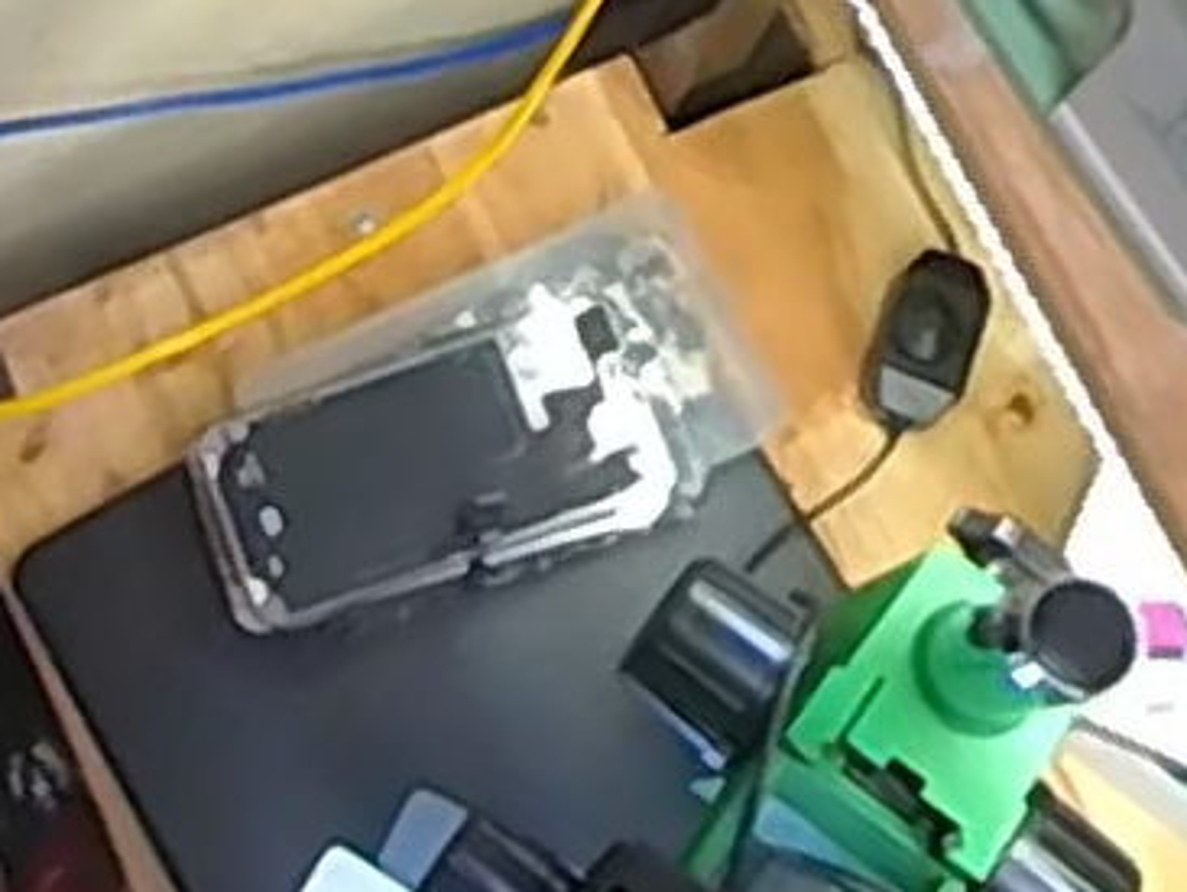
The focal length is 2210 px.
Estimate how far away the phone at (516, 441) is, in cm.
79.7
